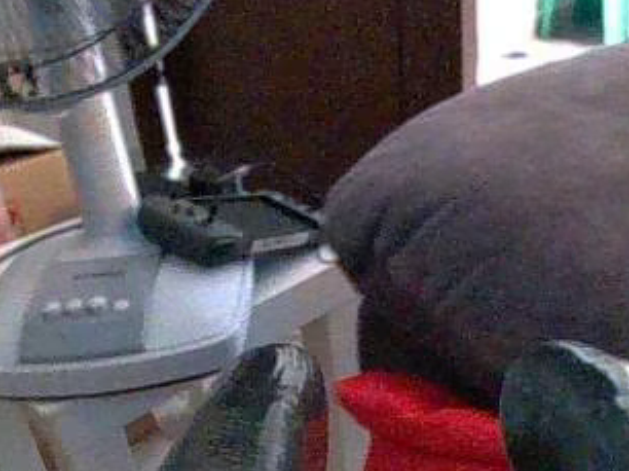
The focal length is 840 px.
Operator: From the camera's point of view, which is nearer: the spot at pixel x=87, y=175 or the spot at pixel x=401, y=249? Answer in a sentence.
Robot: Comparing the spot at pixel x=87, y=175 and the spot at pixel x=401, y=249, the smaller distance from the camera belongs to the spot at pixel x=401, y=249.
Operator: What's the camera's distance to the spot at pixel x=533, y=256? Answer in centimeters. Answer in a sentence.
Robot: Seen from the camera, the spot at pixel x=533, y=256 lies at a depth of 35.7 centimetres.
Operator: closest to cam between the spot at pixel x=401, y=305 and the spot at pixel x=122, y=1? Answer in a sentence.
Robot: When the spot at pixel x=401, y=305 and the spot at pixel x=122, y=1 are compared by distance to the camera, the closer is the spot at pixel x=401, y=305.
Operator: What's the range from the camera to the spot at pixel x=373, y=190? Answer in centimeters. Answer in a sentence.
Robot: The spot at pixel x=373, y=190 appears at a camera distance of 41.8 centimetres.
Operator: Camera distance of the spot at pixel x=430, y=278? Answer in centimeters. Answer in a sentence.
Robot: The distance from the camera to the spot at pixel x=430, y=278 comes out to 38.7 centimetres.
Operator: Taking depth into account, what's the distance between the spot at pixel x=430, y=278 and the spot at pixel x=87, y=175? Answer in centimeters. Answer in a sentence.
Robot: A string stretched from the spot at pixel x=430, y=278 to the spot at pixel x=87, y=175 would measure 42.2 centimetres.
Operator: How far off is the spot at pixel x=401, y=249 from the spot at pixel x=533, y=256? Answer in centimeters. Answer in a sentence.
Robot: Measured point to point, the spot at pixel x=533, y=256 and the spot at pixel x=401, y=249 are 6.8 centimetres apart.
